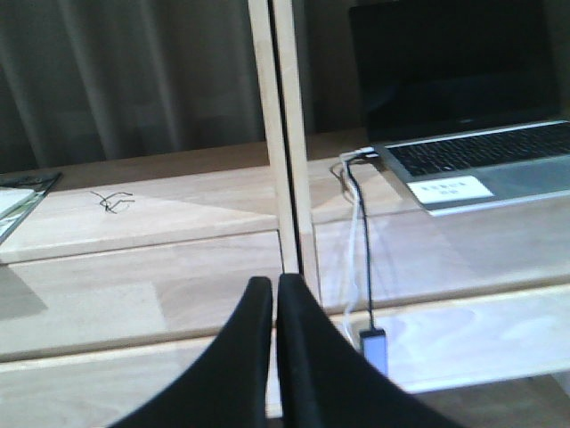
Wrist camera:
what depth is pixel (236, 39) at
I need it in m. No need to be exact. The depth is 0.81 metres.
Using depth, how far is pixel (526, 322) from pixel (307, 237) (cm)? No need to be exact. I get 35 centimetres.
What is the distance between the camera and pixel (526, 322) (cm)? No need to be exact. 64 centimetres, roughly.
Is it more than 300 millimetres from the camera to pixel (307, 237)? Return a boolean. true
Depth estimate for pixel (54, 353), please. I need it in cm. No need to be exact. 60 centimetres or so.
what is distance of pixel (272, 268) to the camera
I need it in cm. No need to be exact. About 56 centimetres.
